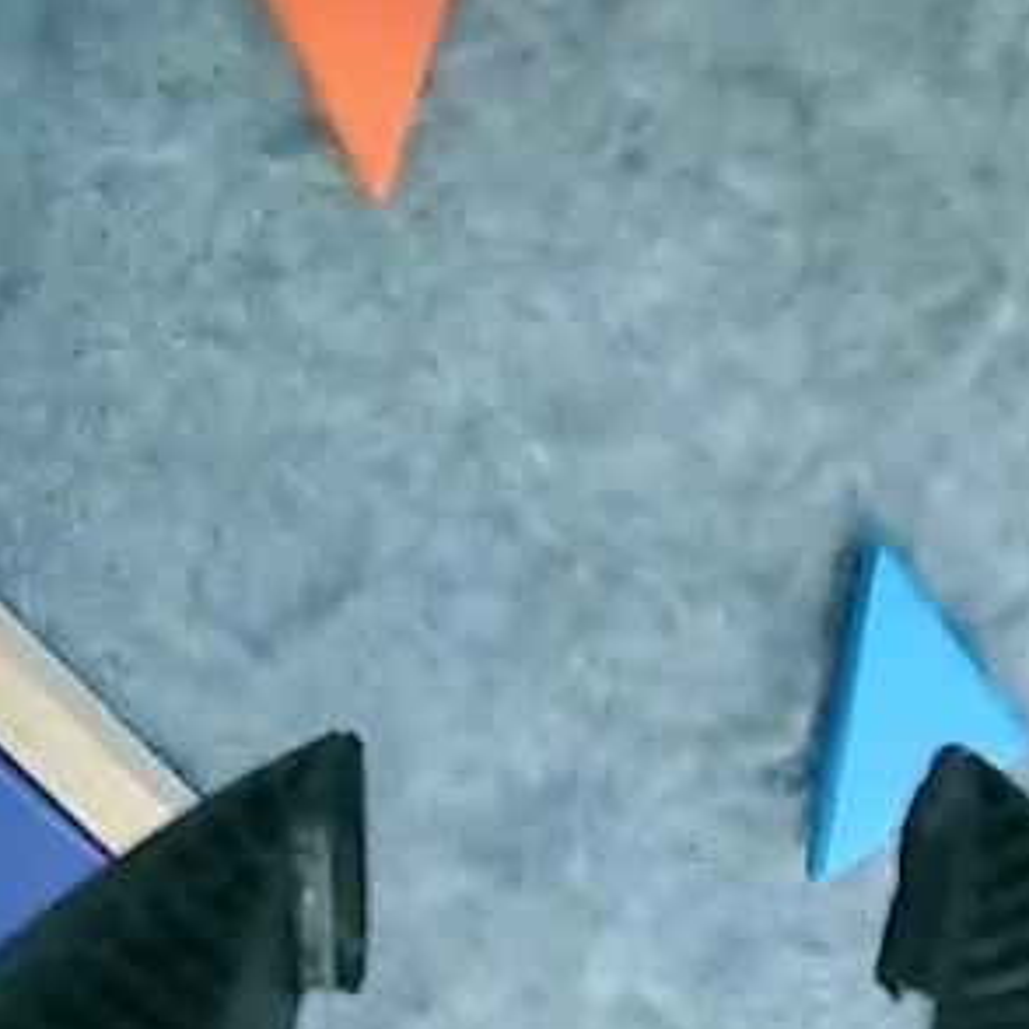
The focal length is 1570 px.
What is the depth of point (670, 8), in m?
0.188
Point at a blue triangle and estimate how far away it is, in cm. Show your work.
Pixel: (915, 698)
Opposite edges: (830, 707), (1025, 746)
Size in pixels = sqrt((1025 - 830)**2 + (746 - 707)**2) = 199 px
Actual size ~ 2.6 cm
Distance = focal length * actual size / size in pixels = 1570 * 2.6 / 199 = 20.5 cm
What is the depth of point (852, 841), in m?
0.209
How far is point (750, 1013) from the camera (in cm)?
22.6
